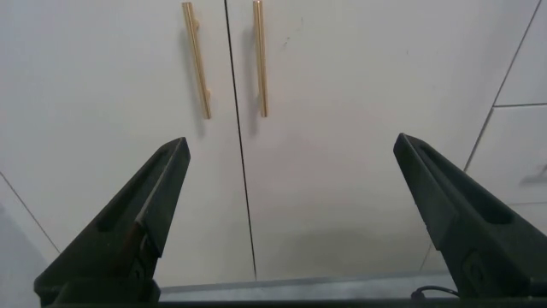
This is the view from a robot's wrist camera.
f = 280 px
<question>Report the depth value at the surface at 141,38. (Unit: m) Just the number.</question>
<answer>0.342</answer>
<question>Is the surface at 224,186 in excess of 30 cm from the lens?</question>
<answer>yes</answer>
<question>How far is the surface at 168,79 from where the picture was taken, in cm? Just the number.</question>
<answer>37.4</answer>
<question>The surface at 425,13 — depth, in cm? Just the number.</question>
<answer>34.4</answer>
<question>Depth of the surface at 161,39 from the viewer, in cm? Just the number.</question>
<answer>34.3</answer>
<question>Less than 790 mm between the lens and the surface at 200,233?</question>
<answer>yes</answer>
